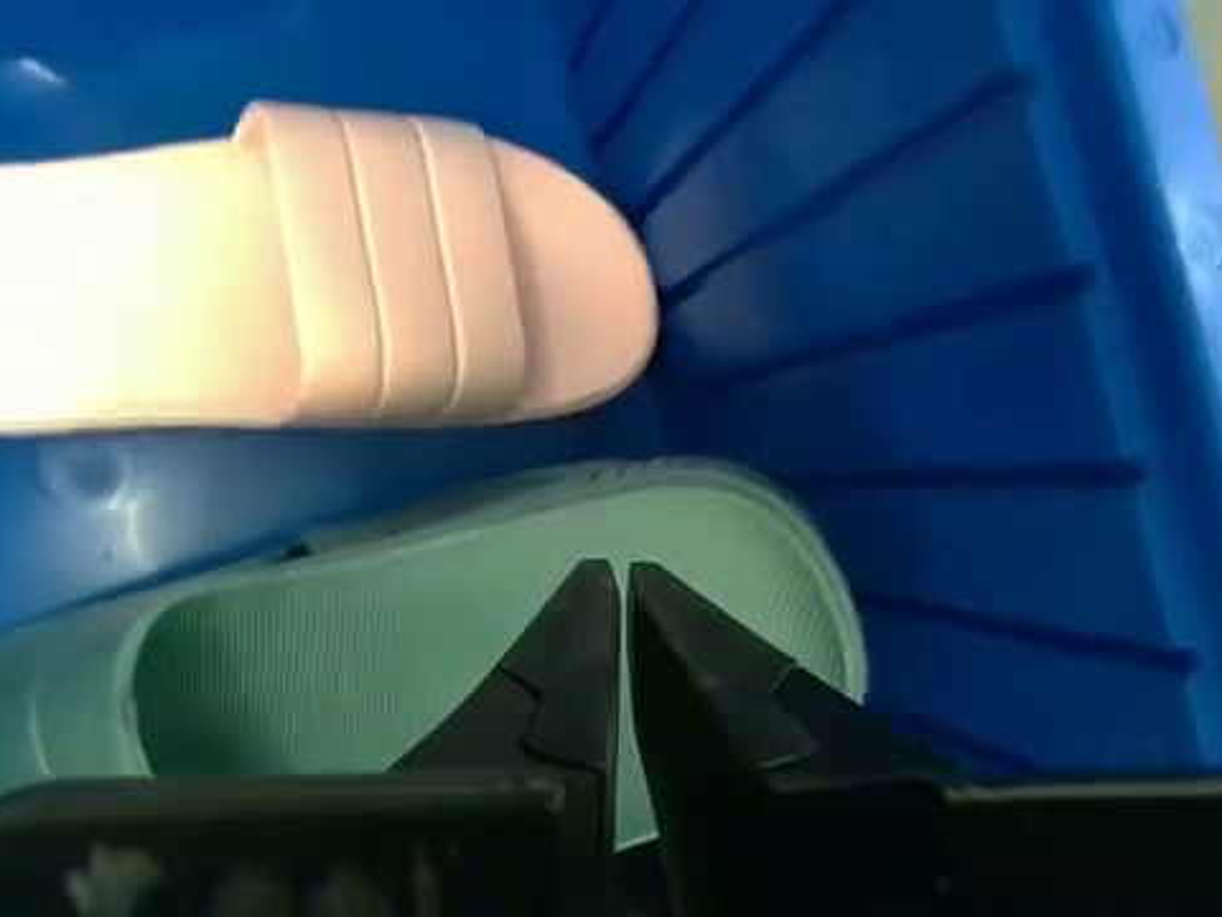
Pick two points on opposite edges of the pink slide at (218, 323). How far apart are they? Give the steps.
True size ≈ 8.3 cm
Endpoints: (216, 142), (220, 424)
Size in the image = sqrt((220 - 216)^2 + (424 - 142)^2) = 282 px
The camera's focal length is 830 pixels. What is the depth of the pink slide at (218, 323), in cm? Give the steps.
Distance = focal length * true size / size in the image = 830 * 8.3 / 282 = 24.4 cm
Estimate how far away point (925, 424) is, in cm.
17.2
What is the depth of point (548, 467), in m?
0.272
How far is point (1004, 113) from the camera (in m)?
0.134
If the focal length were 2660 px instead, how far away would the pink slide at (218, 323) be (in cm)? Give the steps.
Distance = focal length * true size / size in the image = 2660 * 8.3 / 282 = 78.3 cm
